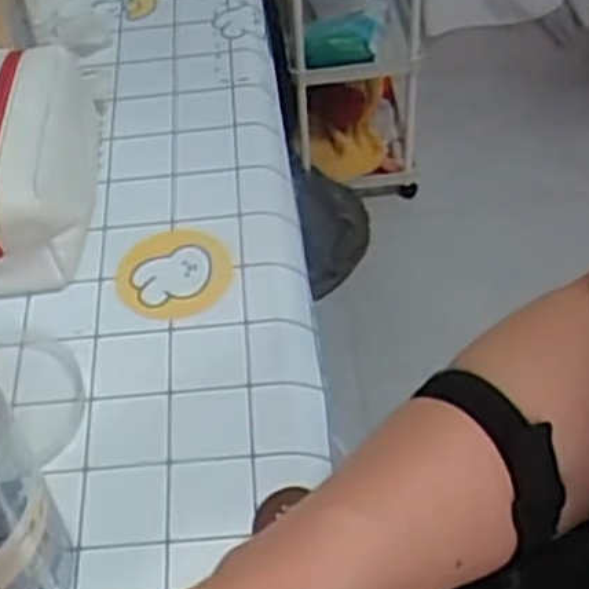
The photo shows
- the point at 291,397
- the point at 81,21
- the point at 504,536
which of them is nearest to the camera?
the point at 504,536

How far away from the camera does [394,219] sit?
1.97 metres

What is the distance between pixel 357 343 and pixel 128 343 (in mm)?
1320

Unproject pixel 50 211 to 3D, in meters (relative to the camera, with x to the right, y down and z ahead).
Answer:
(-0.158, -0.054, 0.600)

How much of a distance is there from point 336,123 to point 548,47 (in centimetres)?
51.9

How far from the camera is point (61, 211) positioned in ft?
2.00

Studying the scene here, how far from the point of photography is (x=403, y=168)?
1769 mm

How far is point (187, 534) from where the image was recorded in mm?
524

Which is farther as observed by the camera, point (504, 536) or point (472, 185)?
point (472, 185)

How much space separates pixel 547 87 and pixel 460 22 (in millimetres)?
227

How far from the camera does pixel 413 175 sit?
1.79 meters

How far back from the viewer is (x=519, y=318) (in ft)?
1.53

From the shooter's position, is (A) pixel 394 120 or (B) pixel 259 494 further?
(A) pixel 394 120

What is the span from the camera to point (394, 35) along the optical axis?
5.396ft

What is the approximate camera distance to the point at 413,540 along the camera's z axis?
0.38 m

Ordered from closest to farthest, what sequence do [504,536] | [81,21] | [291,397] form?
[504,536]
[291,397]
[81,21]

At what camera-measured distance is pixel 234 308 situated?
0.63 metres

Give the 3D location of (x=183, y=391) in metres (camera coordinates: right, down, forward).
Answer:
(-0.069, 0.060, 0.589)

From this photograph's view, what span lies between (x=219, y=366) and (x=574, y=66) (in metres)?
1.62

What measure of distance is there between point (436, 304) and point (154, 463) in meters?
1.47

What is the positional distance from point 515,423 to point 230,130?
1.345 ft

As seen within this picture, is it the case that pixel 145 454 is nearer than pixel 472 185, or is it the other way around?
pixel 145 454

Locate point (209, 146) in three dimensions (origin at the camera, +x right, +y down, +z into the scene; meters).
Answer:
(-0.067, -0.117, 0.742)
